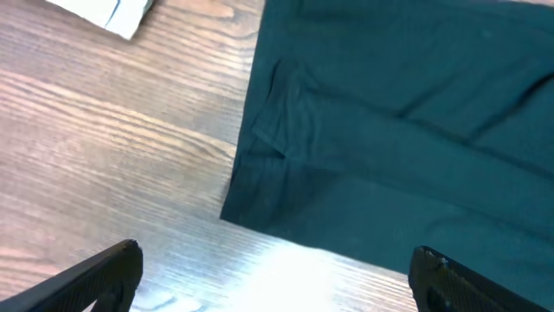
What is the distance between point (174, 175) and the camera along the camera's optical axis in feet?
0.89

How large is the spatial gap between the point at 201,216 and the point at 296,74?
0.546 ft

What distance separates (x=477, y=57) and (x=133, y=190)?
0.37m

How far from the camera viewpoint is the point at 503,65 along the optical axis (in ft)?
0.93

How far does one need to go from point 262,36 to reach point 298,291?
25.5cm

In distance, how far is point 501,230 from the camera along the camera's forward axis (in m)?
0.29

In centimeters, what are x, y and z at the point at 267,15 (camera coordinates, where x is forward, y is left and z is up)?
(26.8, 1.1, 13.5)

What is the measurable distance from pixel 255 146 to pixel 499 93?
0.26 m

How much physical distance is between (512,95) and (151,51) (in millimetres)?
362

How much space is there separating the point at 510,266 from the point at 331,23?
0.31 meters

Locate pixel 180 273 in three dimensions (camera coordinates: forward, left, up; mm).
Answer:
(277, 97, -115)

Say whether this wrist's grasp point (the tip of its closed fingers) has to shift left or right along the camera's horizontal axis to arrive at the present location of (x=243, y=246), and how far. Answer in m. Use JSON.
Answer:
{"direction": "left", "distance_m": 0.033}

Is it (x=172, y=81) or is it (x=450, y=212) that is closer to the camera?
(x=172, y=81)

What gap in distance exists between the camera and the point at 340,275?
0.939ft

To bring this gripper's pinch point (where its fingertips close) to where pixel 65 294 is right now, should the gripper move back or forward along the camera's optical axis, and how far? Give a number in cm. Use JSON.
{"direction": "back", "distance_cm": 3.3}

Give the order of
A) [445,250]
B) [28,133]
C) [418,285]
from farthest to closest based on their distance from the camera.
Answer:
[445,250] → [28,133] → [418,285]

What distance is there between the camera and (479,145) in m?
0.29

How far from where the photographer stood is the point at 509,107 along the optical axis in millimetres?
287

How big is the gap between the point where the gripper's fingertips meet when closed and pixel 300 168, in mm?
185

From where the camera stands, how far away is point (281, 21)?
26.9 cm

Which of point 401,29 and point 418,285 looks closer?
point 418,285

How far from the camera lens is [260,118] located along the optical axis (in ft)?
0.90

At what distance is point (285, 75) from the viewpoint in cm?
27.2

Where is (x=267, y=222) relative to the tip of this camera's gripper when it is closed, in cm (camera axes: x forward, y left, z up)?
(18.4, 1.0, -3.1)

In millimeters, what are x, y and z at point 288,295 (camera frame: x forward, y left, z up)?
(284, -11, -140)

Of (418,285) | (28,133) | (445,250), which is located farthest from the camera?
(445,250)

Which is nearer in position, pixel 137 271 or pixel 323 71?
pixel 137 271
